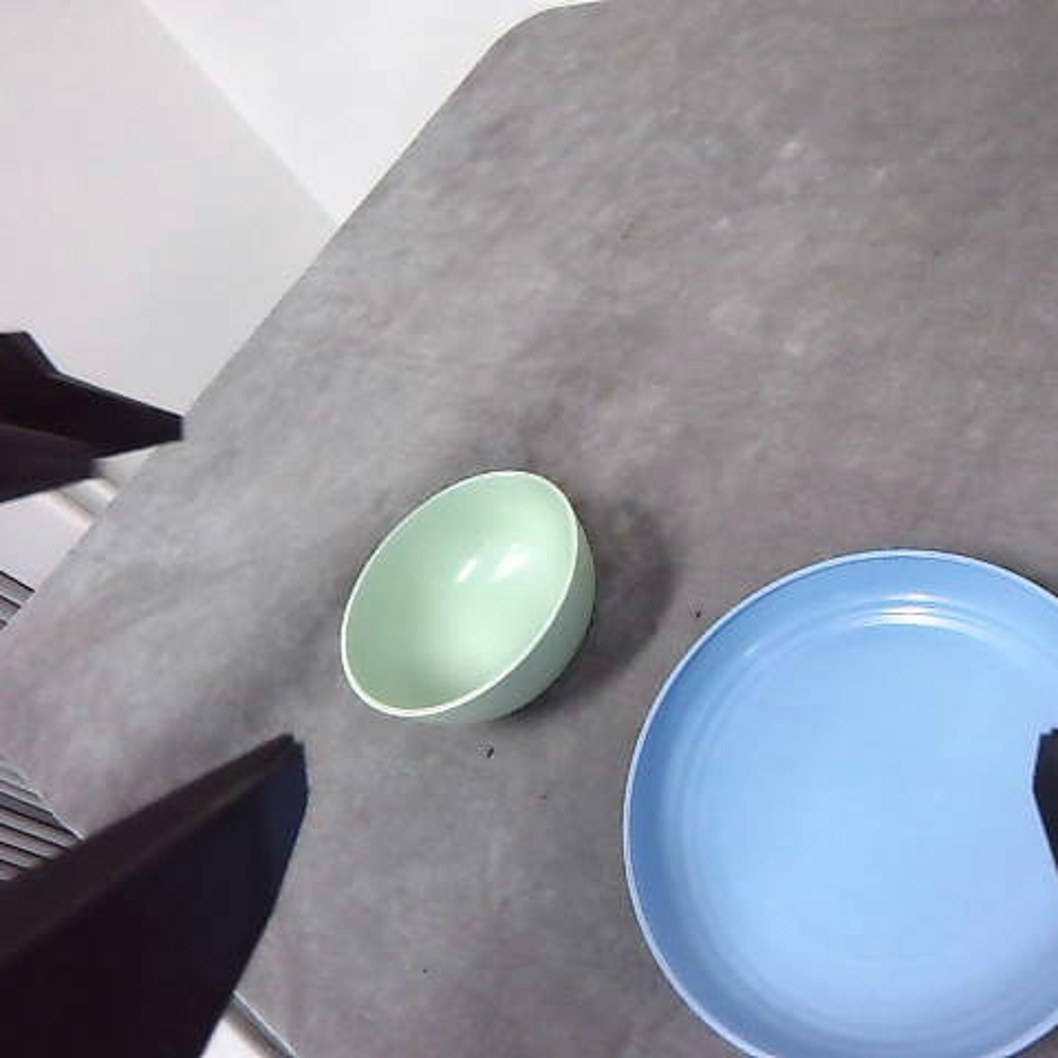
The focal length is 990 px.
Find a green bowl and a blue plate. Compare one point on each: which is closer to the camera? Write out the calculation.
Green bowl: at (468, 607), depth ≈ 54.5 cm
Blue plate: at (845, 882), depth ≈ 37.1 cm
Compare the depths: 37.1 < 54.5
Closer: blue plate
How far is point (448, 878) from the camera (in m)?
0.454
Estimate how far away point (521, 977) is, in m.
0.411
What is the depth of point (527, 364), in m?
0.655
